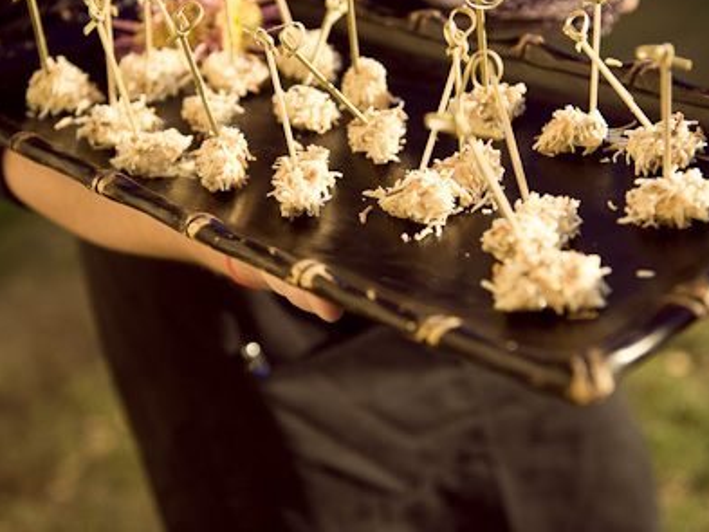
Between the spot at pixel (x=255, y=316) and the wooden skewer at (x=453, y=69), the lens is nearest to the wooden skewer at (x=453, y=69).
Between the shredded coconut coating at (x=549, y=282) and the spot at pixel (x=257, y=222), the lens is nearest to the shredded coconut coating at (x=549, y=282).
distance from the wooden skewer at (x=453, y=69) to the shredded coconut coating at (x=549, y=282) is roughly 14 cm
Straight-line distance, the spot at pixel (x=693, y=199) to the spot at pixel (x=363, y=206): 15 cm.
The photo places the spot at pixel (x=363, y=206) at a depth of 66 cm.
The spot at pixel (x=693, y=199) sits 59 cm from the camera.
